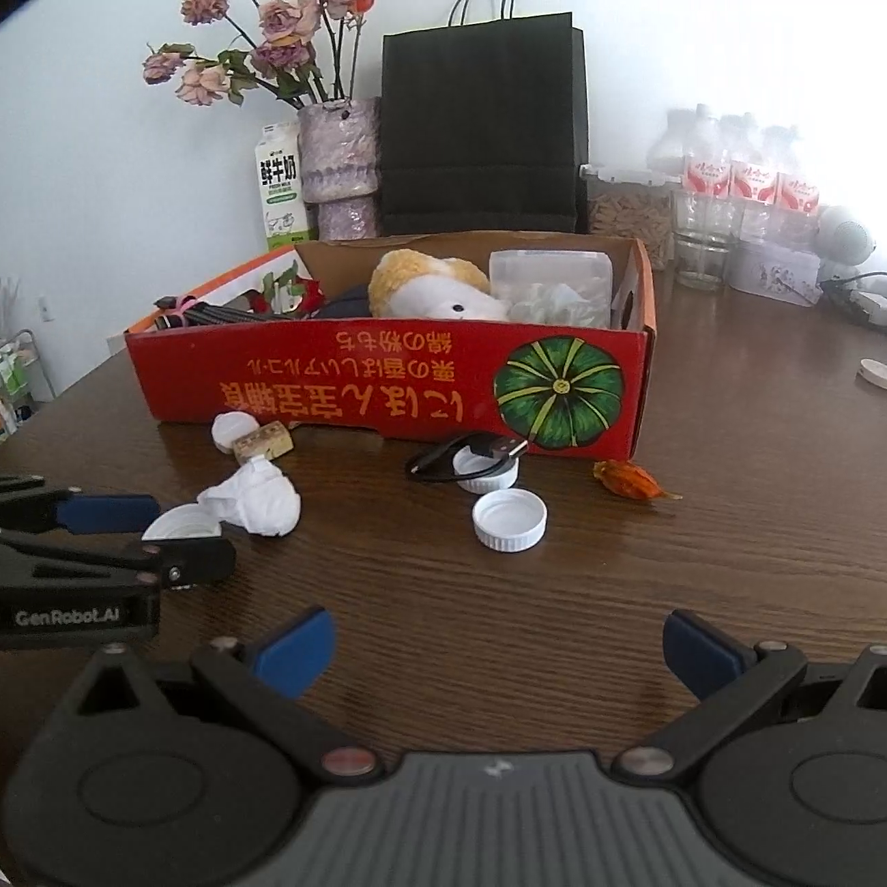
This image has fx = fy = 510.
Question: Let's figure out how wide the smaller white lid at column 512, row 518 is. In mm, please. Tell me briefly.
Answer: Probably around 30 mm.

Question: Please tell me the depth of the red cardboard box as seen from the camera. In mm, please. Tell me briefly.
Answer: About 228 mm from the camera.

Question: Which is at less depth: the black paper bag or the milk carton? Tell me briefly.
Answer: Closer: the black paper bag

